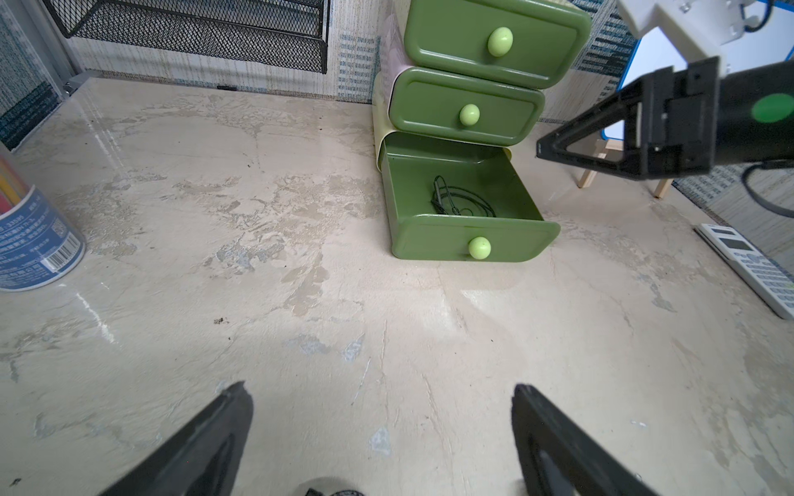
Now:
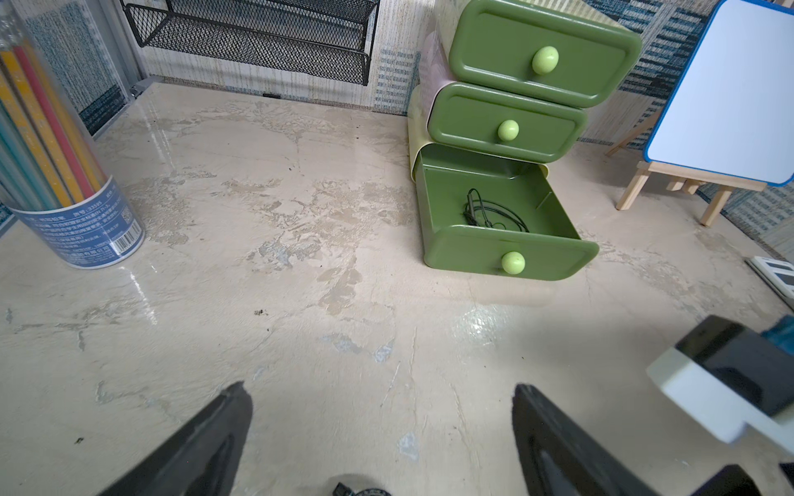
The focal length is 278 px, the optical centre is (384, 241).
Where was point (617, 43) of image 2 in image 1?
[568, 22]
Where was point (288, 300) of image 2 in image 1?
[250, 305]
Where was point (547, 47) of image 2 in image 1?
[501, 28]
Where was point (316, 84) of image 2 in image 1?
[274, 74]
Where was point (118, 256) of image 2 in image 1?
[54, 273]
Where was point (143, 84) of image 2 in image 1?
[78, 80]
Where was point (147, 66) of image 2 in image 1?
[81, 59]
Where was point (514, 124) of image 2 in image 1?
[474, 108]
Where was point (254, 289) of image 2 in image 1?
[213, 297]
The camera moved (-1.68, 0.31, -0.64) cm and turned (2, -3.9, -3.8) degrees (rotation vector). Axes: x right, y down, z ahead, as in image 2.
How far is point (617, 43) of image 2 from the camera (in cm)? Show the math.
In image 1: (568, 22)
Lens distortion: small, but non-square pixels can throw off triangulation
Depth by eye ≈ 27.5 cm
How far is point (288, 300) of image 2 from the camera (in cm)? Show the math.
In image 1: (250, 305)
Lens distortion: small
Without the rotation = (250, 305) rotated by (-2, 3.9, 3.8) degrees = (268, 305)
Disparity in x = 268 − 288 = -20 px
Pixels from centre = 268 − 384 = -116 px
Depth = (focal length × move right − pixels from centre × move ahead) / disparity = (278 × (-1.68) − (-116) × (-0.64)) / (-20) = (-467.04 − 74.24) / (-20) = -541.28 / (-20) = 27.1 cm
